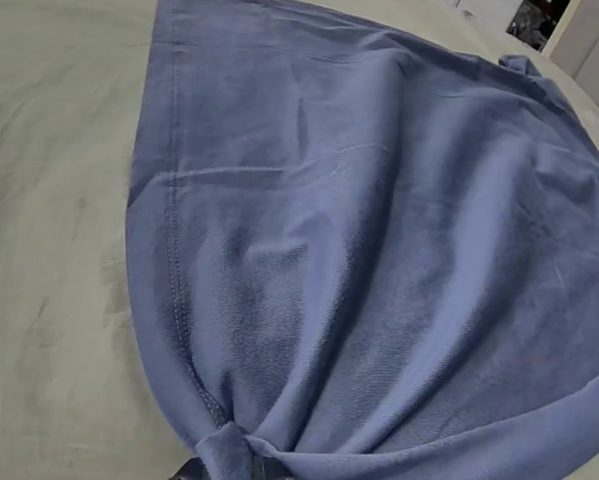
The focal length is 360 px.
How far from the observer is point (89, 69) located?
185 mm

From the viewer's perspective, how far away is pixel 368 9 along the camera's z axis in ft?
1.446

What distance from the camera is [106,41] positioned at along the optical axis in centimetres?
21.2

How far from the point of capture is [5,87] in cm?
16.0

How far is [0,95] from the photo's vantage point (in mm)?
155

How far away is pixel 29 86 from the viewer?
0.164 m

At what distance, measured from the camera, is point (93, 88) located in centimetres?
17.3

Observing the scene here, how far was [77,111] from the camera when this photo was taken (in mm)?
159
